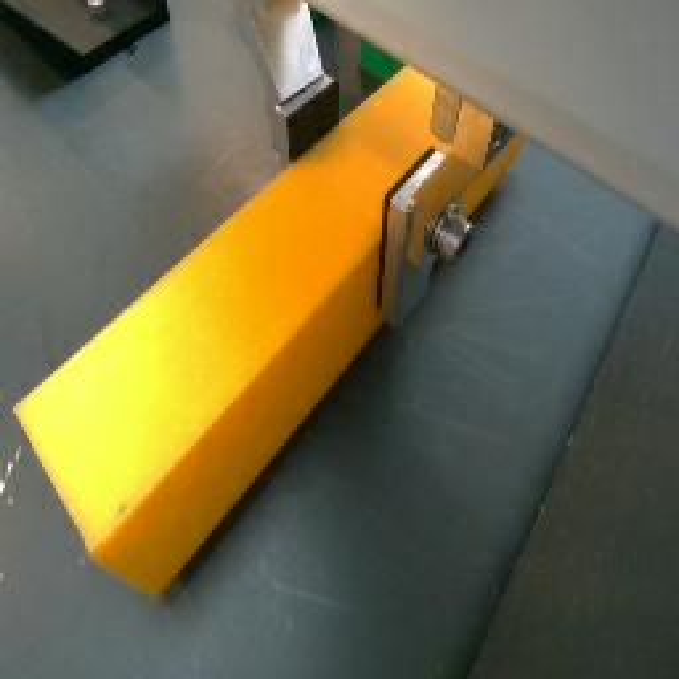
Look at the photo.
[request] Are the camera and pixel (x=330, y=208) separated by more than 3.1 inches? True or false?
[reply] True.
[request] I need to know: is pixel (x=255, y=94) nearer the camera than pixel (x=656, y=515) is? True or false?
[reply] False.
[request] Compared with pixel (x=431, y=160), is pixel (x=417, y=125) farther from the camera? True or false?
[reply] True.
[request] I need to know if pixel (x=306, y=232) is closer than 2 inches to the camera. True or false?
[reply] False.
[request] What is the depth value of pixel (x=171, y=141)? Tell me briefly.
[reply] Roughly 8.1 inches from the viewpoint.
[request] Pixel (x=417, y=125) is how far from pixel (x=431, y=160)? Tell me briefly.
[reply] 1.3 inches or so.
